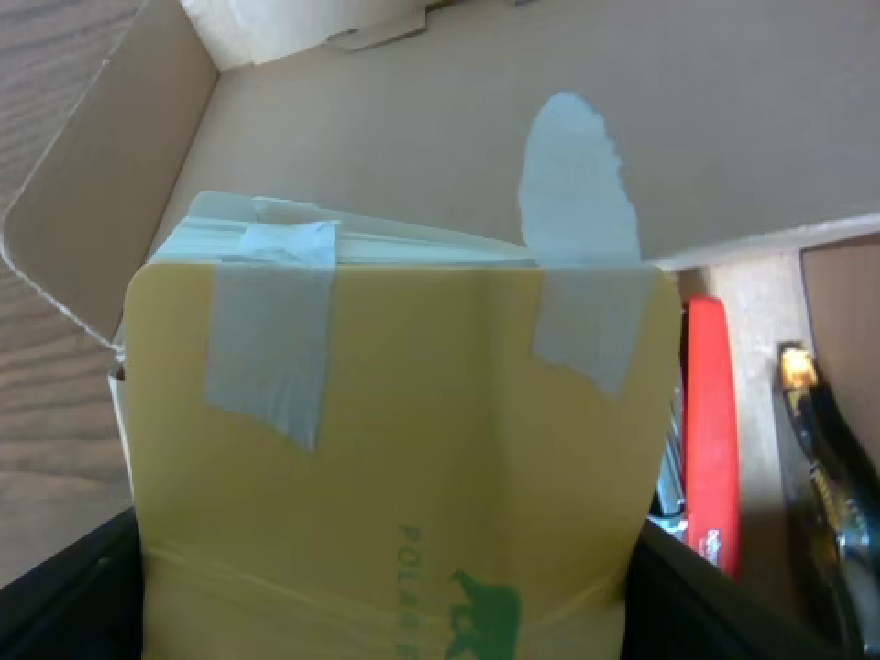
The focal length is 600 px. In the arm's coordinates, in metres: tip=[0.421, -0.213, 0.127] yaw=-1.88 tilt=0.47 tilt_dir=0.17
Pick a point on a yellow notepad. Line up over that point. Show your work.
Yellow notepad: at (428, 539)
Going straight down, the gripper lands at: (369, 542)
Error right in the picture ≈ 0.012 m
Error up in the picture ≈ 0.009 m
Picture right, in the arm's axes = (cos(yaw), sin(yaw)) = (cos(-1.88), sin(-1.88)) = (-0.304, -0.953)
Picture up, in the arm's axes = (-sin(yaw), cos(yaw)) = (0.953, -0.304)
Move = error right × picture right + error up × picture up = 0.012 × (-0.304, -0.953) + 0.009 × (0.953, -0.304) = (0.005, -0.014) m
New position = tip + move = (0.421, -0.213) + (0.005, -0.014) = (0.426, -0.227) m
Length of the move = √(0.005² + (-0.014)²) = 0.015 m
Already lined up (within 0.02 m)? 0.015 < 0.02, so yes
